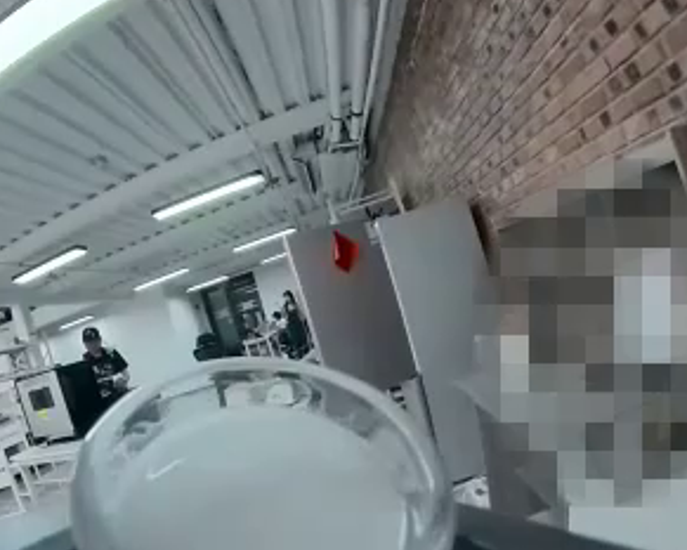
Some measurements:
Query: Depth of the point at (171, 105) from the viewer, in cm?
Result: 242.3 centimeters
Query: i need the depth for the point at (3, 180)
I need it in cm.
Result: 205.9 centimeters
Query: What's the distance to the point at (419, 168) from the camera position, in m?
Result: 2.712 meters
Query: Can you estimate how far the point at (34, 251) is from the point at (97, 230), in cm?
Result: 76.4 centimeters
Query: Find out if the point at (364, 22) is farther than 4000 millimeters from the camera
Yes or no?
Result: no
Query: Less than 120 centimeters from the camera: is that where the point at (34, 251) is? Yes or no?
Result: no
